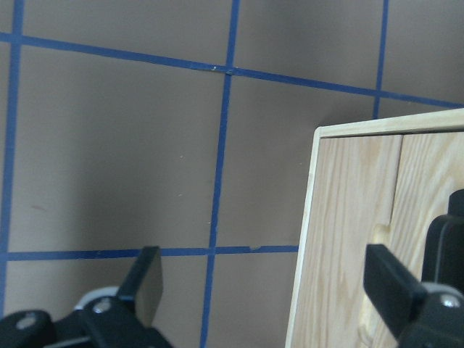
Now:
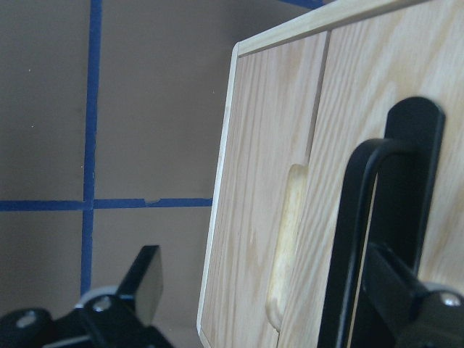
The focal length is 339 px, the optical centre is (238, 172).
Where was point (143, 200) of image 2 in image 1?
[248, 247]
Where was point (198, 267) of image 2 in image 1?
[287, 301]
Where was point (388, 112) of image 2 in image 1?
[450, 196]
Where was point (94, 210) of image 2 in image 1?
[215, 255]
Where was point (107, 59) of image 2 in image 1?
[229, 145]
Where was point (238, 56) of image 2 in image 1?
[321, 137]
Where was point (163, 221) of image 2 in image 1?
[263, 263]
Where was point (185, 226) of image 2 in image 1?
[278, 268]
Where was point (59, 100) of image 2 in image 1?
[197, 175]
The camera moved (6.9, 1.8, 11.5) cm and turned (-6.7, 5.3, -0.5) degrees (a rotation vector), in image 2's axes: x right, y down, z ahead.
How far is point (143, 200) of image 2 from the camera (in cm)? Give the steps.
Same point in image 1: (248, 247)
Lens distortion: small
Corrected for the turn = (248, 247) rotated by (6.7, -5.3, 0.5) degrees = (216, 206)
Parallax in x = 216 - 143 = 73 px
Pixels from centre = 216 - 238 = -22 px
Depth = (focal length · move right - pixels from centre · move ahead) / parallax = (339 · 6.9 - (-22) · 11.5) / 73 = (2339.1 - (-253)) / 73 = 2592.1 / 73 = 35.5 cm
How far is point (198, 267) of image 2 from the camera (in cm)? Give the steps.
Same point in image 1: (287, 301)
Lens distortion: small
Corrected for the turn = (287, 301) rotated by (6.7, -5.3, 0.5) degrees = (253, 257)
Parallax in x = 253 - 198 = 55 px
Pixels from centre = 253 - 238 = 15 px
Depth = (focal length · move right - pixels from centre · move ahead) / parallax = (339 · 6.9 - 15 · 11.5) / 55 = (2339.1 - 172.5) / 55 = 2166.6 / 55 = 39.4 cm
